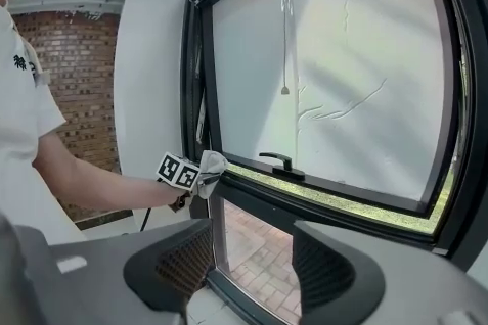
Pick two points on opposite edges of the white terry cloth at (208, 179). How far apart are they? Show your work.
Physical span ≈ 16.0 cm
Endpoints: (203, 199), (217, 152)
Apparent span = √((217 − 203)² + (199 − 152)²) = 49 px
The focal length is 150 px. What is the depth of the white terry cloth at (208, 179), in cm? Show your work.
Depth = focal length × physical span / apparent span = 150 × 16.0 / 49 = 49.0 cm
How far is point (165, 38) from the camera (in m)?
0.489
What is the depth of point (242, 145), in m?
0.606
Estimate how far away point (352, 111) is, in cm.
33.6
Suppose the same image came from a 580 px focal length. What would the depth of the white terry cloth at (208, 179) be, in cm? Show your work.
Depth = focal length × physical span / apparent span = 580 × 16.0 / 49 = 189.4 cm
